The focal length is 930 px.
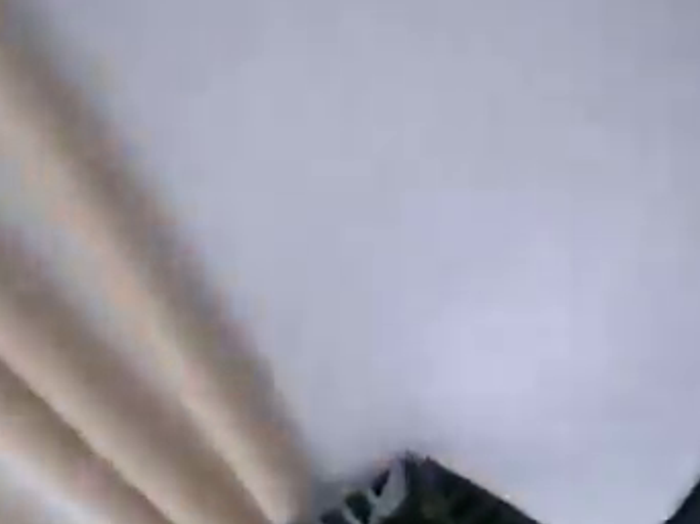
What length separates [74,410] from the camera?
4.90 inches

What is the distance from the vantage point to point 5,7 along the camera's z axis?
9.9 cm

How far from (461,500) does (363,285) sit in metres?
0.031

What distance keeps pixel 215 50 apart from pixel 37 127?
0.068ft

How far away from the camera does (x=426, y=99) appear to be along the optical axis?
0.114m

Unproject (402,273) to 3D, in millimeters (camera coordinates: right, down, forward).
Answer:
(7, 2, 126)

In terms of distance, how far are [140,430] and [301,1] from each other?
6.1 centimetres

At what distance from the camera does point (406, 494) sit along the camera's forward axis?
0.407 feet

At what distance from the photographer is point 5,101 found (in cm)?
10.3

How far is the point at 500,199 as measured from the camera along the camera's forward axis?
12.4 cm

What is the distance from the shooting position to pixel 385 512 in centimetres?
11.8

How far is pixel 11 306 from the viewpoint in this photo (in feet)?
0.378

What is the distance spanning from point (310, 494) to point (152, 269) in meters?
0.046

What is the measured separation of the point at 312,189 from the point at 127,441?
0.143ft

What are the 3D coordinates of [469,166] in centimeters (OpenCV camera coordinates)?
(1.5, -1.2, 12.0)

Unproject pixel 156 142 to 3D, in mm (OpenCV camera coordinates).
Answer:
(-22, -13, 109)

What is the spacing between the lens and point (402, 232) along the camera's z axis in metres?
0.123

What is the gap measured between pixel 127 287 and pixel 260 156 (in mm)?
23
